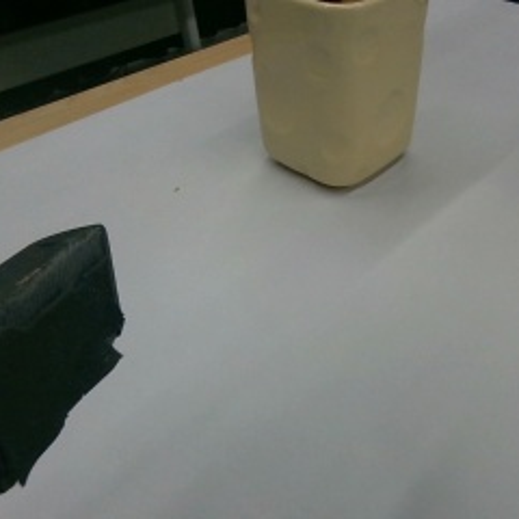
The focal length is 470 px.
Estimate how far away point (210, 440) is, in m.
0.184
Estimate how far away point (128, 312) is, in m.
0.231
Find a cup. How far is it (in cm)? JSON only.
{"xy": [336, 89], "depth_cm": 24.7}
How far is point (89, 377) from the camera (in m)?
0.070
